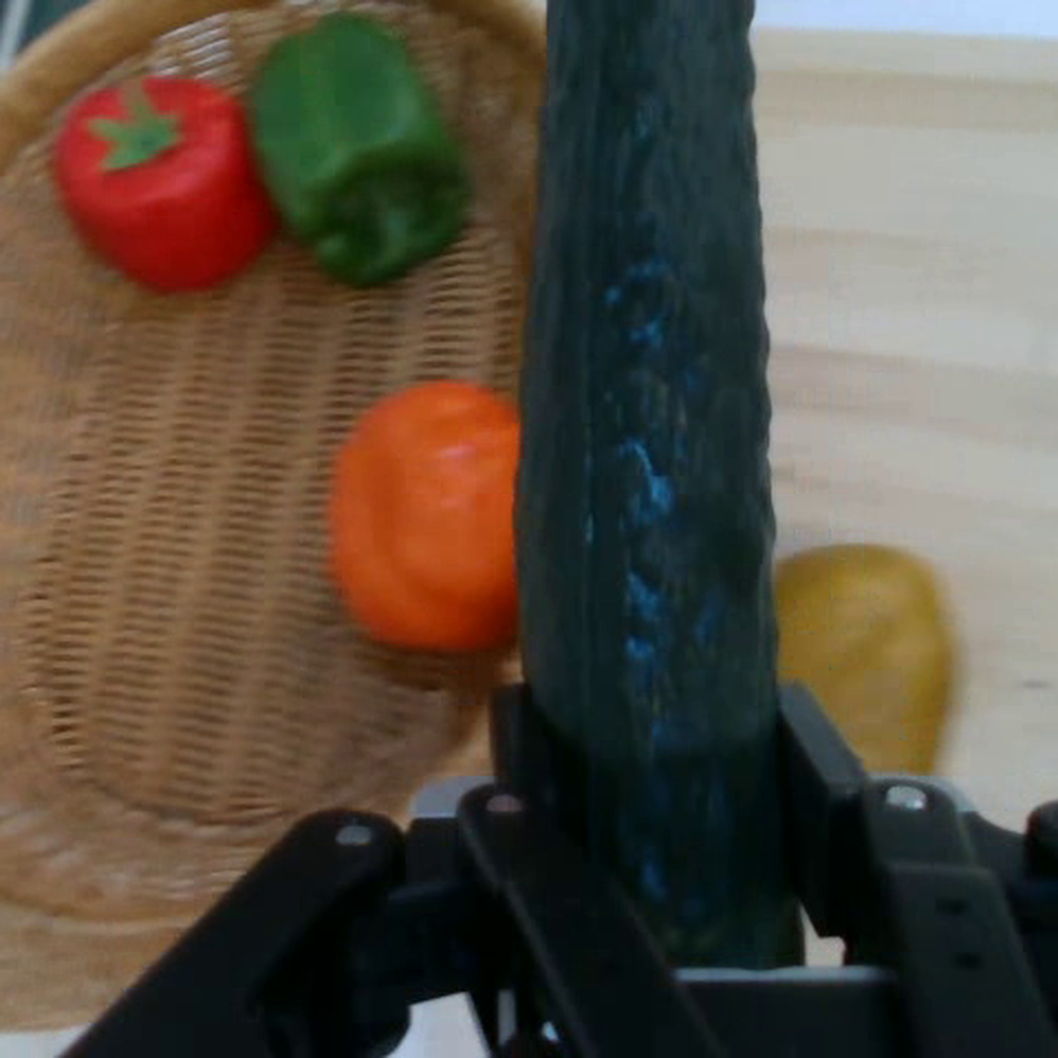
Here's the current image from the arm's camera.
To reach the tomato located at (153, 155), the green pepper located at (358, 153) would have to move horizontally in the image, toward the left.
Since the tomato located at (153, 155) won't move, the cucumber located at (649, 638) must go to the left in the image to meet it.
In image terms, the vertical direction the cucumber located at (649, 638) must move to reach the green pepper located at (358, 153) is up.
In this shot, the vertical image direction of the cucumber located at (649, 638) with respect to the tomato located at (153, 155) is down.
